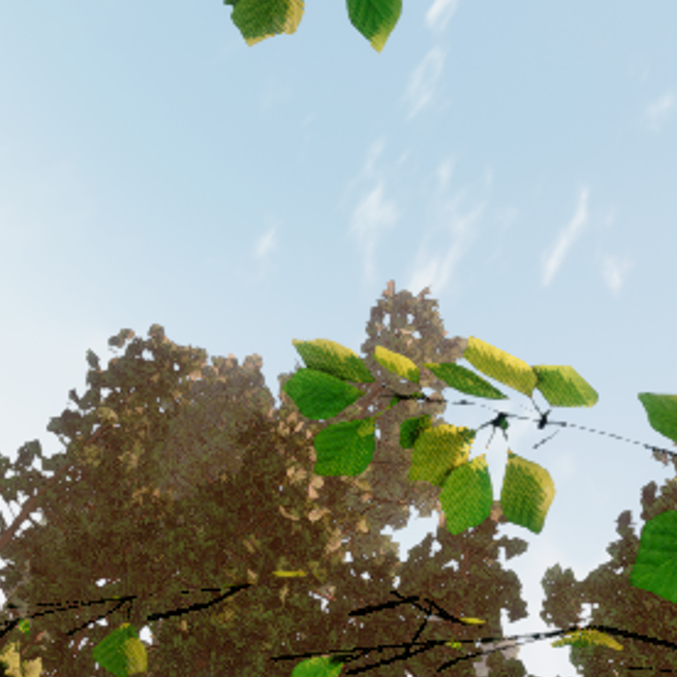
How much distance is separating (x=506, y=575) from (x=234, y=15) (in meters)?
40.9

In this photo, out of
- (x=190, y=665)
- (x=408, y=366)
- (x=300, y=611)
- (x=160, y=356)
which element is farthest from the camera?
(x=160, y=356)

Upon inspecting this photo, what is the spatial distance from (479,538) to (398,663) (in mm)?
9812

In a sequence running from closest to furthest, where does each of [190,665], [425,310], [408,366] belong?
[408,366], [190,665], [425,310]

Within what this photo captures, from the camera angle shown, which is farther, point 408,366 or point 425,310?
point 425,310

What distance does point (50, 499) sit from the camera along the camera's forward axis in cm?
4194

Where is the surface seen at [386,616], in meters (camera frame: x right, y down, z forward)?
(2.10, 13.11, 35.52)

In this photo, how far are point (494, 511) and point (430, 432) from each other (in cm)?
4156

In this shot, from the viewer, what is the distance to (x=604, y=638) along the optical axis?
3.61 meters

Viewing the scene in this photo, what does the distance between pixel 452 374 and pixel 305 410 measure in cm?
49

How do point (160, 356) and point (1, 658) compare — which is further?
point (160, 356)

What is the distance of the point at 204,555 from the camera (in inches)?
1371

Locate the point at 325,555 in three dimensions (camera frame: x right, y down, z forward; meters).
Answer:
(-0.81, 11.10, 38.47)

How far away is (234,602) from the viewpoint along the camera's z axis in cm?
3217

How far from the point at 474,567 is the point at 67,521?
928 inches

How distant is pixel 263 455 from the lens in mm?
40035

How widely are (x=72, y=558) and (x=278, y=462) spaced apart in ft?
37.1

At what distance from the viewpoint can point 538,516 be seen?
2.14 m

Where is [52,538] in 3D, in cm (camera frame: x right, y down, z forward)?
(-1677, 1184, 4337)

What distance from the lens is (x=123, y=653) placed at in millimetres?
4044

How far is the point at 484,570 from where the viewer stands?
39856mm

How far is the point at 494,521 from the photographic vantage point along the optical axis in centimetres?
4288

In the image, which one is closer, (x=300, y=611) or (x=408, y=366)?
(x=408, y=366)
